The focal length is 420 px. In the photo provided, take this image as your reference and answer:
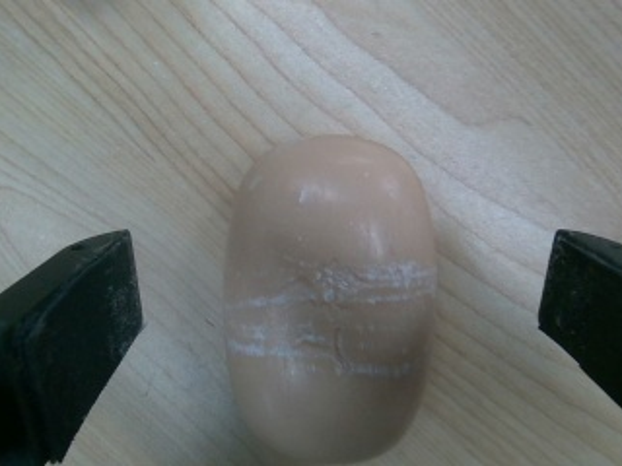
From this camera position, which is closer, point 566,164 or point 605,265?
point 605,265

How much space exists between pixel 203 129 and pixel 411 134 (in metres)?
0.063

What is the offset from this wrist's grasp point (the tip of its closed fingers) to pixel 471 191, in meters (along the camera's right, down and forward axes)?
(0.038, -0.019, 0.014)

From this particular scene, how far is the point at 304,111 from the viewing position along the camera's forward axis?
0.417ft

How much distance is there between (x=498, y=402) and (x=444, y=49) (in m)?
0.110

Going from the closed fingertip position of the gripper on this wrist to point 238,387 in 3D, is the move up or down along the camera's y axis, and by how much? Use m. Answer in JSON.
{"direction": "down", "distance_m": 0.029}

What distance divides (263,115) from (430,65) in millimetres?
52

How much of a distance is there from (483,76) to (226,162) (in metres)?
0.081

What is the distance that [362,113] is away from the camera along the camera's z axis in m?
0.126

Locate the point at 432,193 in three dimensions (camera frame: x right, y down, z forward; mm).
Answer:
(37, -12, 127)

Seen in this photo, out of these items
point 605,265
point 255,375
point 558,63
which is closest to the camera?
point 605,265

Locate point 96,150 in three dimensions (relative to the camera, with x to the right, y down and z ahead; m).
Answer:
(-0.067, -0.026, 0.132)

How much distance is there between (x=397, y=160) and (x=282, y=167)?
26mm

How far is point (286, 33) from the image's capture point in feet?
0.411

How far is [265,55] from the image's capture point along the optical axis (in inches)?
4.98

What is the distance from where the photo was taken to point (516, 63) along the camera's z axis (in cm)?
12.2

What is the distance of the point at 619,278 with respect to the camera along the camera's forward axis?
7.1 cm

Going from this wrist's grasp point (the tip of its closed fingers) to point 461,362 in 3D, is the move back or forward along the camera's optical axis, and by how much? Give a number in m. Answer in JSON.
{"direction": "forward", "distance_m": 0.019}

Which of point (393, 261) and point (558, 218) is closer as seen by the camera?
point (393, 261)

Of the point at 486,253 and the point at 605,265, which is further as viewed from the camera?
the point at 486,253

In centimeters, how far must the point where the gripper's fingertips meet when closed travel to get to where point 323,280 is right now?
1.9

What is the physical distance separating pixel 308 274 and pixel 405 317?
25mm

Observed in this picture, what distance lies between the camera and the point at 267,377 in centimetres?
9.4

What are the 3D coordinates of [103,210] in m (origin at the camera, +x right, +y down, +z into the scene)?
(-0.065, -0.007, 0.134)

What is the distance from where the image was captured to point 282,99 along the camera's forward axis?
12.7cm

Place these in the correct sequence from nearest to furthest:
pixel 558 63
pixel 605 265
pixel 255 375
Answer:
1. pixel 605 265
2. pixel 255 375
3. pixel 558 63

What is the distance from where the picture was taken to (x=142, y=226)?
5.26 inches
